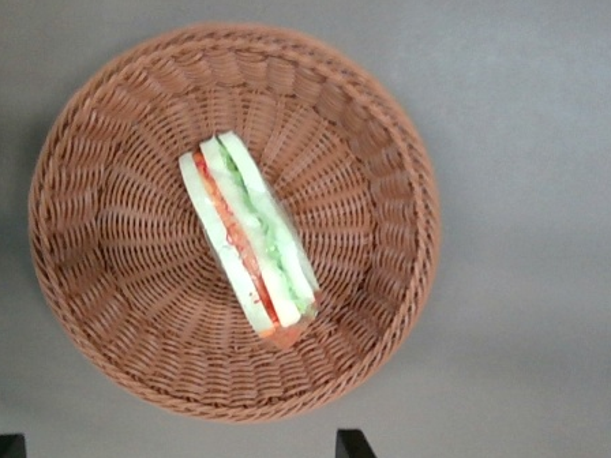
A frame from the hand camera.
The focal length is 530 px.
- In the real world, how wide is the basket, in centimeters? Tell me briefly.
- Best guess: 29.0 cm.
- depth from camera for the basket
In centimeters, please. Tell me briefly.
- About 43.9 cm.
